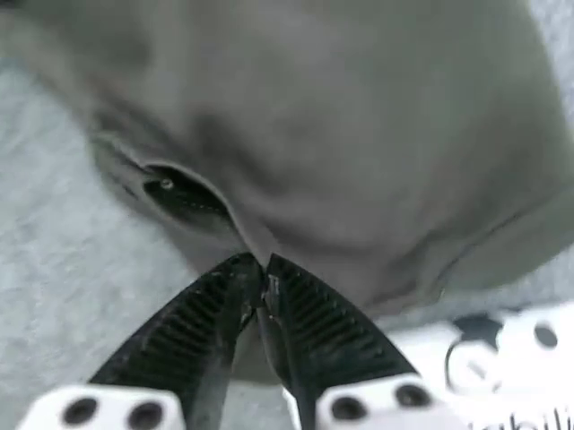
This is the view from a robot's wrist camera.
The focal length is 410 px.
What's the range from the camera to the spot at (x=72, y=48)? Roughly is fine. Its depth is about 142 millimetres.
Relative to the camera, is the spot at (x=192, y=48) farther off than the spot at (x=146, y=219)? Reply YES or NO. NO.
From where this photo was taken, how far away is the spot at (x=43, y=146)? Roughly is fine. Estimated at 155 millimetres.
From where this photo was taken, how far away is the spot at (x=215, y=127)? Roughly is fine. I'd say 150 millimetres.
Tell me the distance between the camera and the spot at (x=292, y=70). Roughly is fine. Around 143 millimetres.
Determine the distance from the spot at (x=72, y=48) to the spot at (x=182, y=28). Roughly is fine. 39 millimetres
